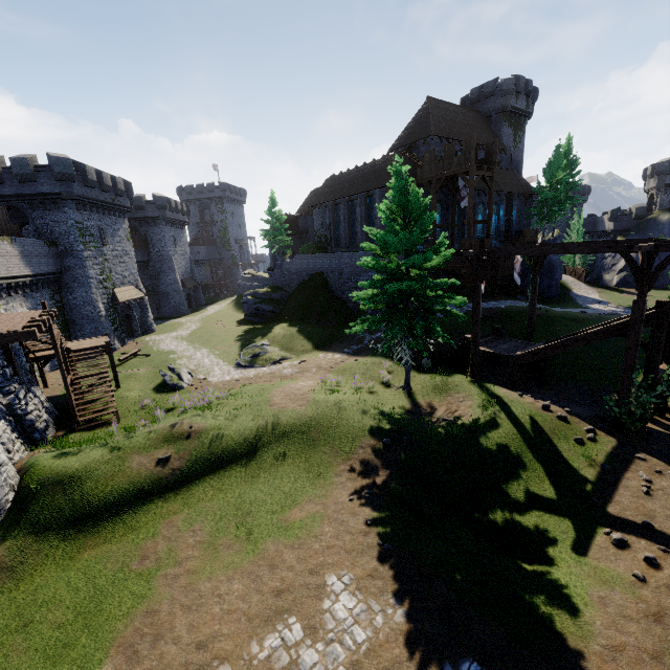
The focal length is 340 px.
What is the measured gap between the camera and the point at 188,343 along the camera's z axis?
33750 mm

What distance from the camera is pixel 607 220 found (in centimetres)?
5628

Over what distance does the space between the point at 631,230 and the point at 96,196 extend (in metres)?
70.6

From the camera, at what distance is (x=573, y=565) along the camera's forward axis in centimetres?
809

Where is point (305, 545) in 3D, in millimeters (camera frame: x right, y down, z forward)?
(-843, 5957, 9461)

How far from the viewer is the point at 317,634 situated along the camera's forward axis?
7141mm

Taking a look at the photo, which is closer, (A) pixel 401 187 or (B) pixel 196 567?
(B) pixel 196 567

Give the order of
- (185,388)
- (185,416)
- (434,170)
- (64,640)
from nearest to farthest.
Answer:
(64,640), (185,416), (185,388), (434,170)

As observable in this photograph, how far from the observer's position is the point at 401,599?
25.3ft

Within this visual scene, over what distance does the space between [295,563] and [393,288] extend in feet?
34.4

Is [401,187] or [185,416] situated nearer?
[401,187]

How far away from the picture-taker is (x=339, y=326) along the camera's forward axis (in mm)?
30641

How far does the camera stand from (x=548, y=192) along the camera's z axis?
44.0 m

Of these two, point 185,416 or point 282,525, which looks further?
point 185,416

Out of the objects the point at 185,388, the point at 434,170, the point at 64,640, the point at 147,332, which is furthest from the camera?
the point at 147,332

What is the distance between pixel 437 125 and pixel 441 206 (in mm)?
10485

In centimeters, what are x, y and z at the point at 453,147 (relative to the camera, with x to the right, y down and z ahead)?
(1005, -1589, 2833)

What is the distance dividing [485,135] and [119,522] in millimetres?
53492

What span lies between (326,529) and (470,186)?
1100 inches

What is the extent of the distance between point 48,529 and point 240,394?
9.87m

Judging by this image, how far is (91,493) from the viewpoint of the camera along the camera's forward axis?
1120 centimetres

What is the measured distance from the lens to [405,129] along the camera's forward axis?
137ft

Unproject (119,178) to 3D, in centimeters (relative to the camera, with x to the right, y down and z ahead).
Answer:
(-2272, -1653, 3538)
